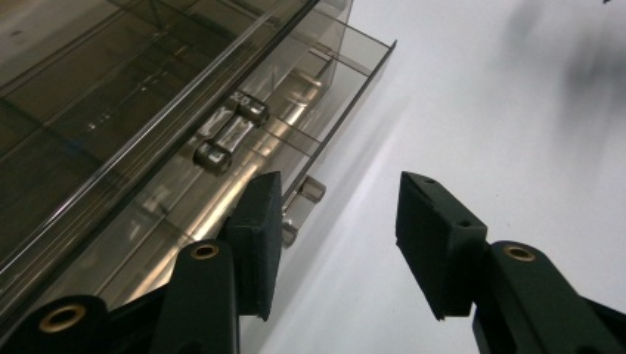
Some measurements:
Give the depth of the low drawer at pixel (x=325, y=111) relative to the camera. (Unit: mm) 242 millimeters.
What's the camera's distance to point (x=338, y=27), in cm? 18.9 centimeters.
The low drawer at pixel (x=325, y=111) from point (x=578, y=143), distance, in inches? 8.4 inches.
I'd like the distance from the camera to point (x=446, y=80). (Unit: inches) 10.8 inches.
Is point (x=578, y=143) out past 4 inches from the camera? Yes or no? Yes.
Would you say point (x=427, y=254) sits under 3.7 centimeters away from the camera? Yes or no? No.
